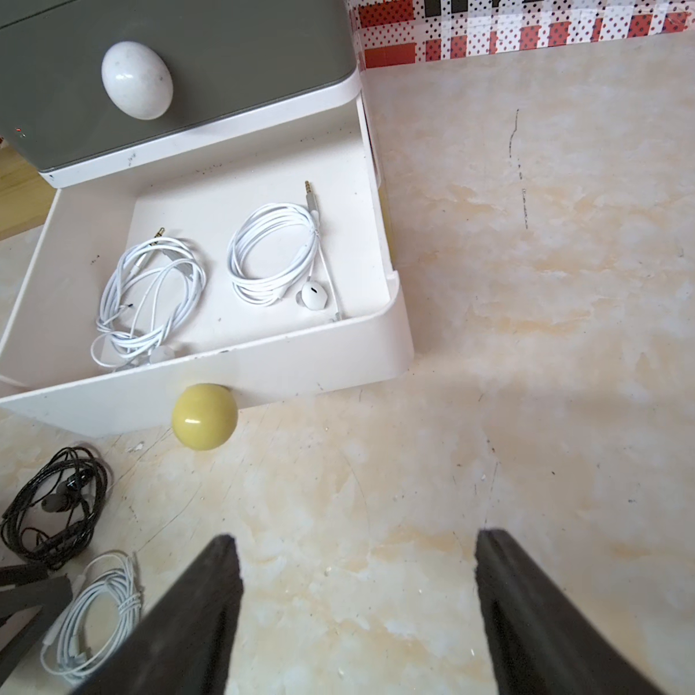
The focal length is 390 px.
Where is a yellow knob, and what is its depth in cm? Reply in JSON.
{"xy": [204, 417], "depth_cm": 17.2}
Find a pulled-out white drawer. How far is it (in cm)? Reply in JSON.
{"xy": [307, 355], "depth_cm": 16.9}
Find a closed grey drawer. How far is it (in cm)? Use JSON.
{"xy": [247, 72], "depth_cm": 19.3}
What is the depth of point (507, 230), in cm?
32.0
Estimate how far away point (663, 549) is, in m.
0.201
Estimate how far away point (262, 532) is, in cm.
25.0
